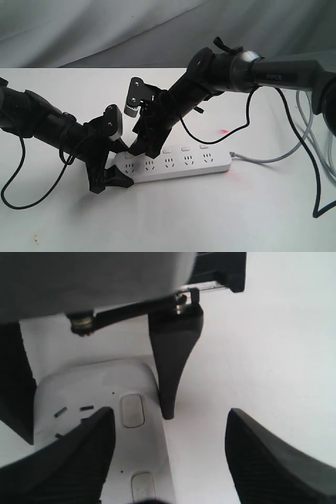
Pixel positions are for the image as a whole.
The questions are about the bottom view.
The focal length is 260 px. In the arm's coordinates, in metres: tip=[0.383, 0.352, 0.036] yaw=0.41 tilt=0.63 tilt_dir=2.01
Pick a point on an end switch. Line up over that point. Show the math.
End switch: at (132, 411)
Spot straight below the gripper: (170, 440)
Offset right in the picture ≈ -0.022 m
Offset up in the picture ≈ 0.015 m
Picture right, in the arm's axes = (cos(yaw), sin(yaw)) = (cos(0.41), sin(0.41)) = (0.917, 0.399)
Picture up, in the arm's axes = (-sin(yaw), cos(yaw)) = (-0.399, 0.917)
Move = offset right × picture right + offset up × picture up = -0.022 × (0.917, 0.399) + 0.015 × (-0.399, 0.917) = (-0.026, 0.005) m
New position = tip + move = (0.383, 0.352) + (-0.026, 0.005) = (0.357, 0.357) m
Length of the move = √((-0.026)² + 0.005²) = 0.026 m
Lined up before the move (within 0.02 m)? 0.026 ≥ 0.02, so no
